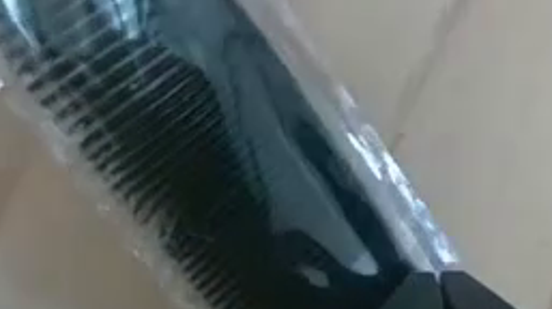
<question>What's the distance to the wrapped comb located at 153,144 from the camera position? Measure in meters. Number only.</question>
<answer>0.099</answer>
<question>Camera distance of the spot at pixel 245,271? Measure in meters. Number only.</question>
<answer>0.103</answer>
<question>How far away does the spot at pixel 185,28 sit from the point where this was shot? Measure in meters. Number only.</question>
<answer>0.101</answer>
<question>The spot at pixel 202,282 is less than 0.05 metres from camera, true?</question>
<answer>no</answer>
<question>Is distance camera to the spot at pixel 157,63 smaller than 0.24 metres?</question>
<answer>yes</answer>
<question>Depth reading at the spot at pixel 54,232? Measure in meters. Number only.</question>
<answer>0.097</answer>
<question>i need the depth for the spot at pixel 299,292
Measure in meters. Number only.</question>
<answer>0.104</answer>
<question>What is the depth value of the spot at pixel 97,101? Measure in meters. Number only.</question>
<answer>0.097</answer>
